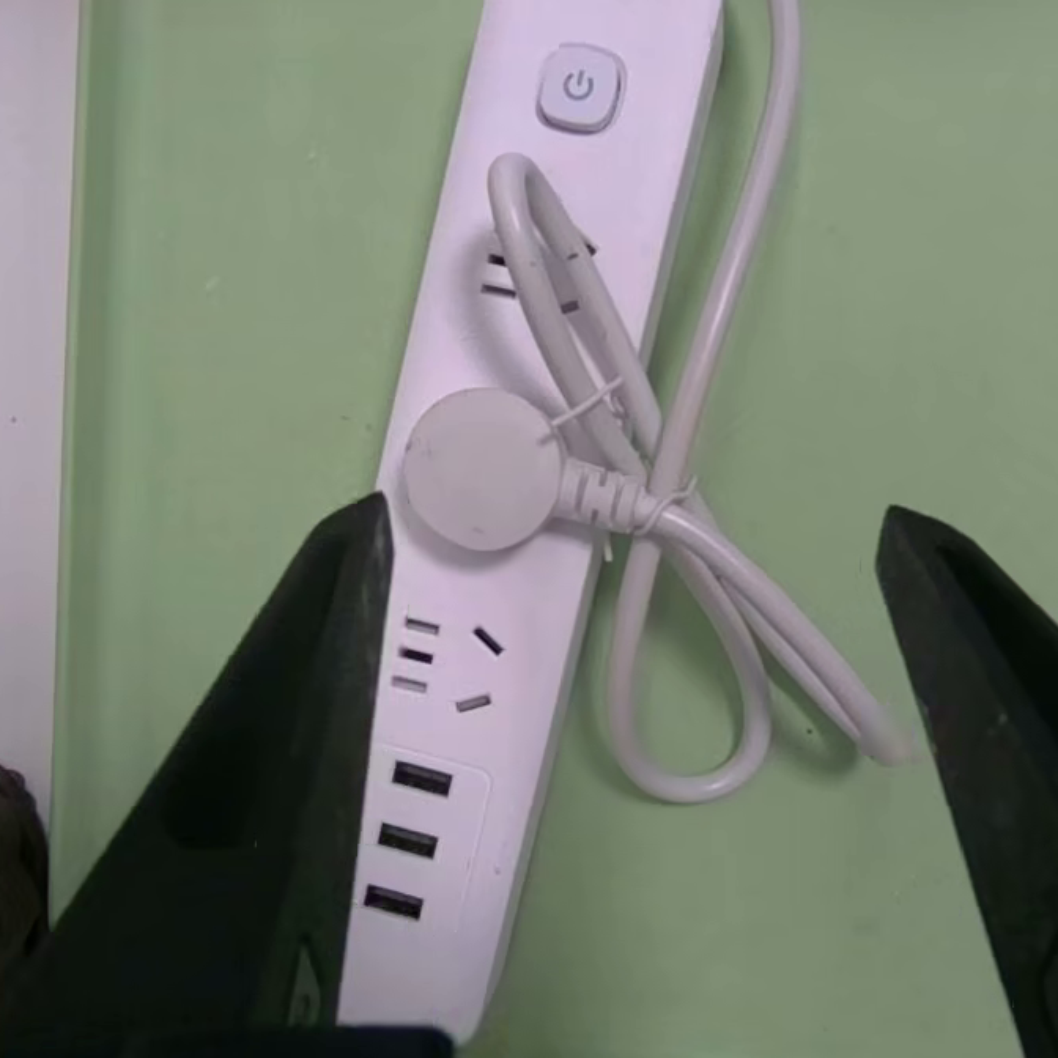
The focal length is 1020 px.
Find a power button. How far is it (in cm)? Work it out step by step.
Pixel: (583, 68)
Endpoints: (541, 82), (618, 93)
Apparent size = √((618 - 541)² + (93 - 82)²) = 78 px
Physical size ≈ 1.6 cm
Depth = focal length · physical size / apparent size = 1020 · 1.6 / 78 = 20.9 cm
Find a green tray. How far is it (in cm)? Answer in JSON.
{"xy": [995, 348], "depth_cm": 23.0}
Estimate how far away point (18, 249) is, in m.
0.257
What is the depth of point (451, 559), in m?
0.213
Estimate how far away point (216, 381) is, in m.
0.249
